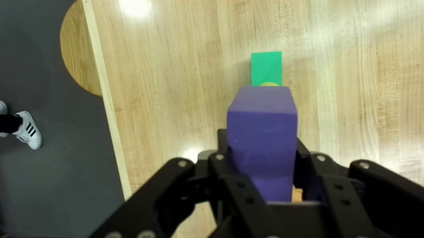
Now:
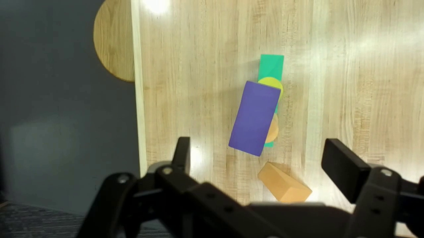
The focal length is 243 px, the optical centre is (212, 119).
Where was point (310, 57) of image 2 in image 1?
[312, 48]
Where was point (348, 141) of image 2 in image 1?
[373, 146]
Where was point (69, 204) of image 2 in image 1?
[71, 229]
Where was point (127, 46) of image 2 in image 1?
hidden
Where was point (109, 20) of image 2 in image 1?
[76, 32]
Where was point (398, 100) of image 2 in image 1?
out of view
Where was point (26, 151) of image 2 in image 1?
[19, 180]
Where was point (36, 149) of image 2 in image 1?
[28, 176]
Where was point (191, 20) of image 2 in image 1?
[159, 21]
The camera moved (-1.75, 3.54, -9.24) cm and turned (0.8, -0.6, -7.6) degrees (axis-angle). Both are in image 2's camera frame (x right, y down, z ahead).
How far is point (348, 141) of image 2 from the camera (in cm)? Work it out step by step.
Same point in image 1: (373, 146)
Lens distortion: small
Without the rotation = (373, 146) rotated by (-0.8, 0.6, 7.6) degrees = (372, 171)
Shift in y = 171 - 141 = 30 px
Pixels from centre = 171 - 119 = 52 px
Depth = (focal length * move down - pixels from centre * move ahead) / shift = (243 * 3.54 - 52 * (-9.24)) / 30 = (860.22 - (-480.48)) / 30 = 1340.7 / 30 = 44.7 cm
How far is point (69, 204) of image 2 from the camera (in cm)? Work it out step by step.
Same point in image 1: (71, 229)
Lens distortion: small
Without the rotation = (71, 229) rotated by (-0.8, 0.6, 7.6) degrees = (60, 213)
Shift in x = 60 - 69 = -9 px, too small to triangulate
Estimated depth: about 204.6 cm
